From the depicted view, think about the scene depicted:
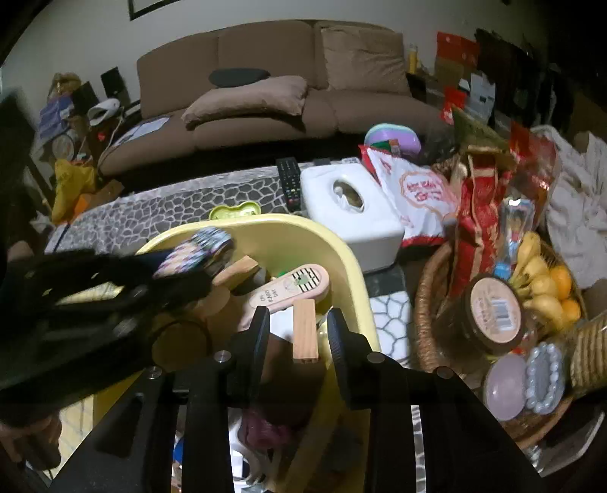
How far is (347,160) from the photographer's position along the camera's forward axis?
20.60 inches

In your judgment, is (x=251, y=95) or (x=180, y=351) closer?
(x=180, y=351)

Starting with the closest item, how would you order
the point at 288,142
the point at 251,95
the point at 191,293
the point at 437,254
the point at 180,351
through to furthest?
the point at 191,293 < the point at 180,351 < the point at 437,254 < the point at 251,95 < the point at 288,142

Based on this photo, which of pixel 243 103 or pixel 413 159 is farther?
pixel 243 103

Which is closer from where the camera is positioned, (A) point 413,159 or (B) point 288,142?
(A) point 413,159

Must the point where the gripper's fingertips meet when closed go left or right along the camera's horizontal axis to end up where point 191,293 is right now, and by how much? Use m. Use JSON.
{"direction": "left", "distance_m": 0.059}

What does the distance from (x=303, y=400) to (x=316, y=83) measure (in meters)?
1.507

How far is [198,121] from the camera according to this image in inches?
32.54

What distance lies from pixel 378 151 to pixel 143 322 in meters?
0.430

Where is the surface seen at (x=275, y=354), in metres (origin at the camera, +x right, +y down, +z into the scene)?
(-0.015, 0.071, 0.150)

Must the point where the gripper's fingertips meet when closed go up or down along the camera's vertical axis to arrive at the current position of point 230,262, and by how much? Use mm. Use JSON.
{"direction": "up", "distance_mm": 26}

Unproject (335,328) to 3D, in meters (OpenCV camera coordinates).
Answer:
(0.018, 0.036, 0.105)

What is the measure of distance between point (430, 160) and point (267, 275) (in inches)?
16.07

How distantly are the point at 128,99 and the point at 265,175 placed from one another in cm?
166.9

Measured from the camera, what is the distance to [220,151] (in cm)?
91.6

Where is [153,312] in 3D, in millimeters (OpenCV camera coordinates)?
(-65, 27, 89)

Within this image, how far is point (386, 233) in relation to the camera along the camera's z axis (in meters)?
0.272

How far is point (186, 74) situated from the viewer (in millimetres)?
1030

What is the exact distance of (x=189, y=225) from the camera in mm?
202

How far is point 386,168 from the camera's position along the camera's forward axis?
1.215 feet

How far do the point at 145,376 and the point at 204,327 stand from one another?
0.089 m

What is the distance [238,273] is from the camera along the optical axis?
0.679 ft

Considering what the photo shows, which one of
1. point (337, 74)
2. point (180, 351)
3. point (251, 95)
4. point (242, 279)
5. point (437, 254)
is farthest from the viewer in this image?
point (337, 74)

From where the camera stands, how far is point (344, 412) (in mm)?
117

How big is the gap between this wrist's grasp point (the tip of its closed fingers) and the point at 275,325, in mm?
53

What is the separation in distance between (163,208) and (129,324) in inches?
19.56

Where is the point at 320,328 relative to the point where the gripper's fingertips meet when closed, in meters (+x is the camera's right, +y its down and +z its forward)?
(0.017, 0.024, 0.047)
